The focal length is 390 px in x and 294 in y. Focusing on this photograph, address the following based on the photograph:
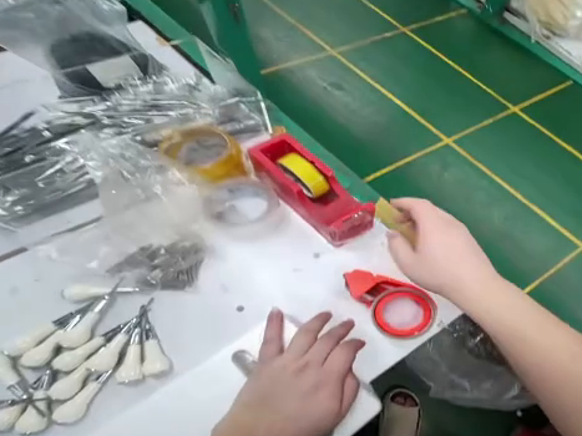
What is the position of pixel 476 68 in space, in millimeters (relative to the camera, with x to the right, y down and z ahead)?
(447, -493, 857)

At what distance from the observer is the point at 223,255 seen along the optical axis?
609 mm

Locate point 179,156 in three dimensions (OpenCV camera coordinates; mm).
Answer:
(-148, -118, 618)

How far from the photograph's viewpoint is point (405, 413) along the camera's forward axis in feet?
3.61

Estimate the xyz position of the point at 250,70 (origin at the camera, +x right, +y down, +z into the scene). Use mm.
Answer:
(-56, -298, 626)

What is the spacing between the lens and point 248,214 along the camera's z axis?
2.036ft

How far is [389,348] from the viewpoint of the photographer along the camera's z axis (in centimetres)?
50.1

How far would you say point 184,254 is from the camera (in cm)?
59.6

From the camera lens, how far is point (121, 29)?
613 mm

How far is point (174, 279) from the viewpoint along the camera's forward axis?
1.968 feet

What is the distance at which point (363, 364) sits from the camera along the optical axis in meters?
0.52

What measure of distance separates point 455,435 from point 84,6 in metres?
1.52

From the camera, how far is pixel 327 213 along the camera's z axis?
0.55 m
